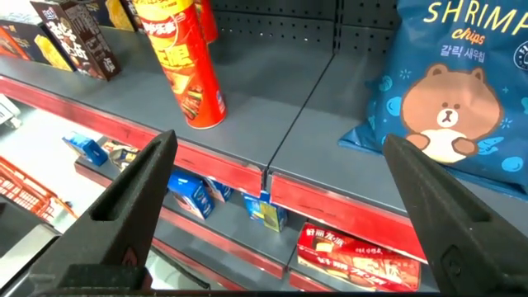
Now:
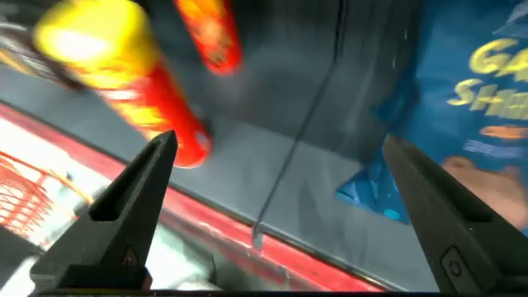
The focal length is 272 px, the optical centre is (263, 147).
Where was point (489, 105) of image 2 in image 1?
[455, 13]
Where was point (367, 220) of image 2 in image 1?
[368, 161]
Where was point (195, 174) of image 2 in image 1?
[213, 133]
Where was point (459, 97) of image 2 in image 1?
[432, 15]
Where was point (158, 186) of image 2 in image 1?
on the gripper
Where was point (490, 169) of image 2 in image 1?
[463, 72]
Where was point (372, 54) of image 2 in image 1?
[365, 43]
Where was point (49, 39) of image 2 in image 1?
out of view
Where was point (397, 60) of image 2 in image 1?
[386, 47]
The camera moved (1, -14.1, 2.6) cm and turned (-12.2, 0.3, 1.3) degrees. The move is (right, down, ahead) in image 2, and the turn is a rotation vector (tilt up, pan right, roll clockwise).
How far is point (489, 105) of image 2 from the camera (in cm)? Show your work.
In image 1: (455, 13)
Lens distortion: small
Corrected for the turn = (455, 13) rotated by (12.2, -0.3, -1.3) degrees = (477, -73)
Disparity in y = -73 - 105 = -178 px
Pixels from centre = -73 - 147 = -220 px
Depth = (focal length * move down - pixels from centre * move ahead) / disparity = (272 * (-14.1) - (-220) * 2.6) / (-178) = (-3835.2 - (-572)) / (-178) = -3263.2 / (-178) = 18.3 cm
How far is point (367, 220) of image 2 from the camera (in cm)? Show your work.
In image 1: (368, 161)
Lens distortion: small
Corrected for the turn = (368, 161) rotated by (12.2, -0.3, -1.3) degrees = (367, 100)
Disparity in y = 100 - 220 = -120 px
Pixels from centre = 100 - 147 = -47 px
Depth = (focal length * move down - pixels from centre * move ahead) / disparity = (272 * (-14.1) - (-47) * 2.6) / (-120) = (-3835.2 - (-122.2)) / (-120) = -3713 / (-120) = 30.9 cm
